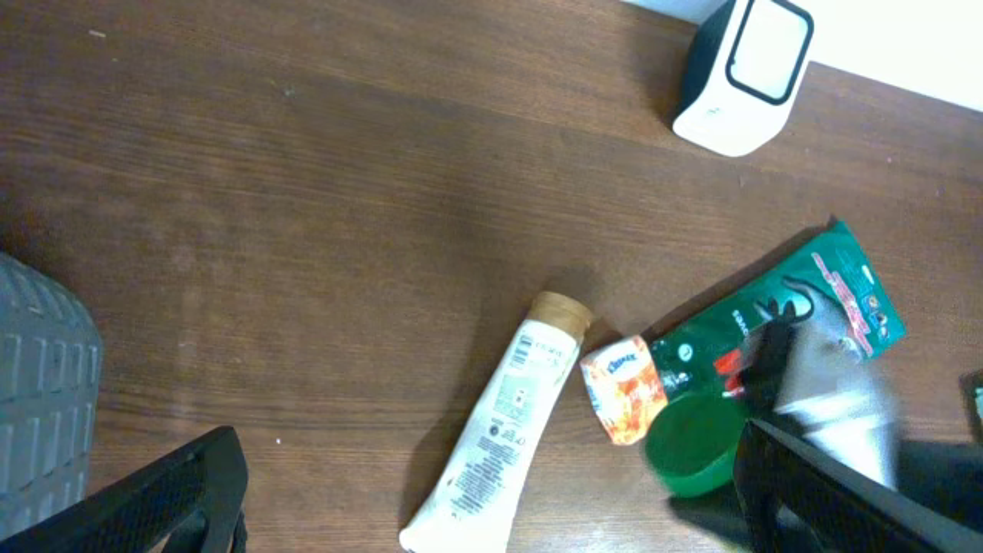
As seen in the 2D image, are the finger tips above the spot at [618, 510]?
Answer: Yes
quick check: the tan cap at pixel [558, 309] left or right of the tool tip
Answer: Right
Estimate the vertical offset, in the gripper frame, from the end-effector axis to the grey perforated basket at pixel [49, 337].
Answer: Down: 5.0 cm
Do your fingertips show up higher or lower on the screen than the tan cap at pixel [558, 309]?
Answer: Lower
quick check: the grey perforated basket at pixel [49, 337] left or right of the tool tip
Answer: Left
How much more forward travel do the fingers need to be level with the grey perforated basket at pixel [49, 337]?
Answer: 11.6 cm
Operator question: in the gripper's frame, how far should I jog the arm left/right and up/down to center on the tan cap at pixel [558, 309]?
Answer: Right: 4.9 cm and down: 11.3 cm
